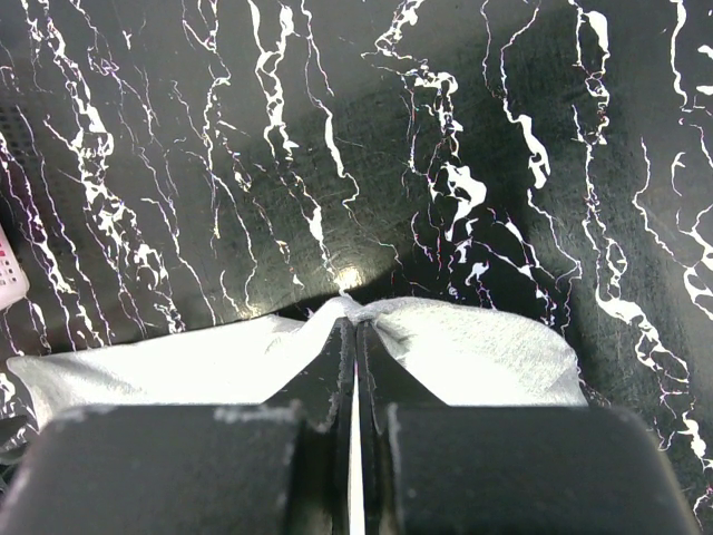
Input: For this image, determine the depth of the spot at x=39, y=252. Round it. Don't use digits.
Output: Nineteen inches.
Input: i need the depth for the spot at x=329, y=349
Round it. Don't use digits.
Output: Four inches.
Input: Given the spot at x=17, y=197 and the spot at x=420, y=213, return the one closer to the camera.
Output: The spot at x=420, y=213.
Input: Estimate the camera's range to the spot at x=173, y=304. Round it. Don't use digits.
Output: Seventeen inches.
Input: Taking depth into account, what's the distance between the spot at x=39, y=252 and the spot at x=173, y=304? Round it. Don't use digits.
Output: Seven inches.
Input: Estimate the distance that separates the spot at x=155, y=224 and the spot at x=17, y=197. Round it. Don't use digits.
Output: Seven inches.
